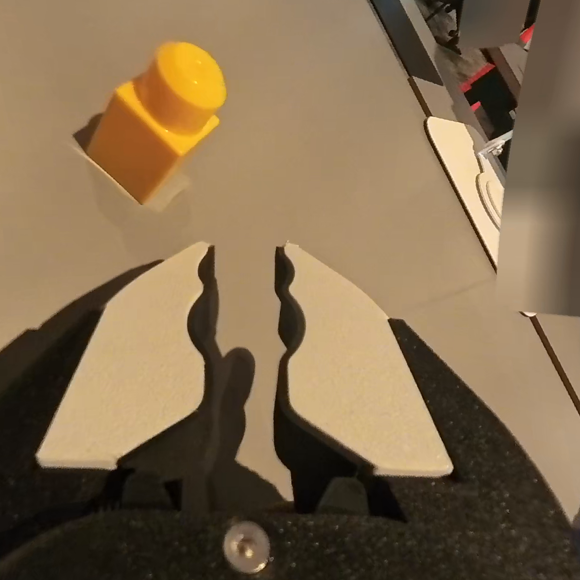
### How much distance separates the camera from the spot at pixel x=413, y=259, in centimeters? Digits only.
30.5

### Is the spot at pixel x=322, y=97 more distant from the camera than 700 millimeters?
no

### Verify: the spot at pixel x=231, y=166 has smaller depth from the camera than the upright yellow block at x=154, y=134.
no

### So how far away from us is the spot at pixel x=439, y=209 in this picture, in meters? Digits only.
0.369

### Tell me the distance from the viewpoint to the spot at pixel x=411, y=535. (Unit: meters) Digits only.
0.054

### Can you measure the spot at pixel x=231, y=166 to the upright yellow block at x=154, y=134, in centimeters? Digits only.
7.8

